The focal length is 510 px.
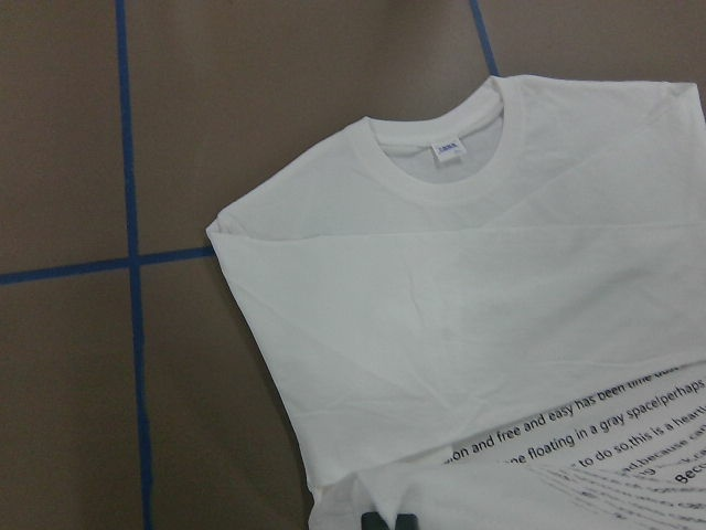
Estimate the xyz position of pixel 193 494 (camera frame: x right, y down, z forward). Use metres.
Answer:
(-0.134, 0.189, 0.430)

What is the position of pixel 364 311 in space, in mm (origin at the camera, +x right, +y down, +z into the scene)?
(10, 41, 479)

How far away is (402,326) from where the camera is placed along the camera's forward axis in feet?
1.565

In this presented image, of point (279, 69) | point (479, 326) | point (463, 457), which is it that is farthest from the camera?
point (279, 69)

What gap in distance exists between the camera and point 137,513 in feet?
1.389

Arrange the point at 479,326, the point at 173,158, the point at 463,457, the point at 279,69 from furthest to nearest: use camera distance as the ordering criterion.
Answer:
the point at 279,69 → the point at 173,158 → the point at 479,326 → the point at 463,457

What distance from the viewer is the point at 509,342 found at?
1.571 ft

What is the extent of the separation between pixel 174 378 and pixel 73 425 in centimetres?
9.2

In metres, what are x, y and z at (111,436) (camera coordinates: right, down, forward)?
(-0.207, 0.145, 0.439)

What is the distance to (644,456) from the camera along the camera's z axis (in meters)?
0.448

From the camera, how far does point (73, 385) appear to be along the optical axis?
1.476 feet

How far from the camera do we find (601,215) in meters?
0.521

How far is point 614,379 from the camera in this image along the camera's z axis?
1.556 ft

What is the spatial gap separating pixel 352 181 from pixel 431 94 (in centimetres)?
13.7

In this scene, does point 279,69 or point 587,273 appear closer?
point 587,273

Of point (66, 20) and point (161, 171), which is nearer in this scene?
point (161, 171)

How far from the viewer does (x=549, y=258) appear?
505 millimetres

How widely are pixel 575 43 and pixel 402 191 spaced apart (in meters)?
0.279

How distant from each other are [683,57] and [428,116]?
1.030 ft

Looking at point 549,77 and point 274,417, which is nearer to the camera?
point 274,417

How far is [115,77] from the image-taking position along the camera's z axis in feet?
1.772

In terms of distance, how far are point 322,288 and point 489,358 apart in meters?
0.167

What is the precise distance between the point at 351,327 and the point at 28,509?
30.8 centimetres
